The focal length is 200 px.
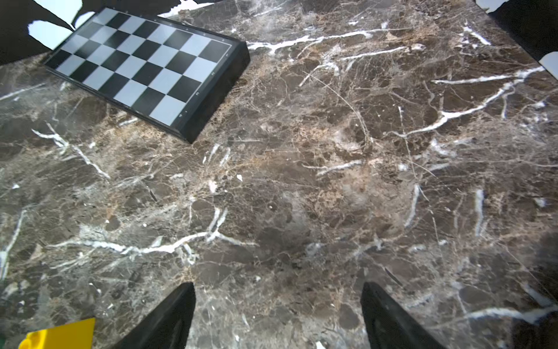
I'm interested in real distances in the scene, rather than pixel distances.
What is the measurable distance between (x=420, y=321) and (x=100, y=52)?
18.59 inches

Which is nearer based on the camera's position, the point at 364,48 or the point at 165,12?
the point at 364,48

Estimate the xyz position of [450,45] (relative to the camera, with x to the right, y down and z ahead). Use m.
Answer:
(0.224, -0.159, 0.251)

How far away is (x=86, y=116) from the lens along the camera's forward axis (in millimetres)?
279

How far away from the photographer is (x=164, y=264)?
0.192 metres

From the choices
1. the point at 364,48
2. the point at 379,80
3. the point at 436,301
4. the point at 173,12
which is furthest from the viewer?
the point at 173,12

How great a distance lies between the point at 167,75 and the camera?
0.247 meters

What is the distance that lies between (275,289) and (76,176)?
0.273 meters

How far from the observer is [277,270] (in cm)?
17.9

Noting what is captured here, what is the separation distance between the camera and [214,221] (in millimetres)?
202

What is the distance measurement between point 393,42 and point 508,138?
0.168 meters

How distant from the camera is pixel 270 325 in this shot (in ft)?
0.538

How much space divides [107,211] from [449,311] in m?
0.338

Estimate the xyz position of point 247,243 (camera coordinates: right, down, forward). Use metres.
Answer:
(-0.027, 0.058, 0.190)

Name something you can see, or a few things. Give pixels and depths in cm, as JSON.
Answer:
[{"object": "checkered board", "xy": [145, 66], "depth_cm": 25.8}]

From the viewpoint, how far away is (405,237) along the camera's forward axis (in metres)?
0.177

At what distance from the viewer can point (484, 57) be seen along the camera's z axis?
238mm
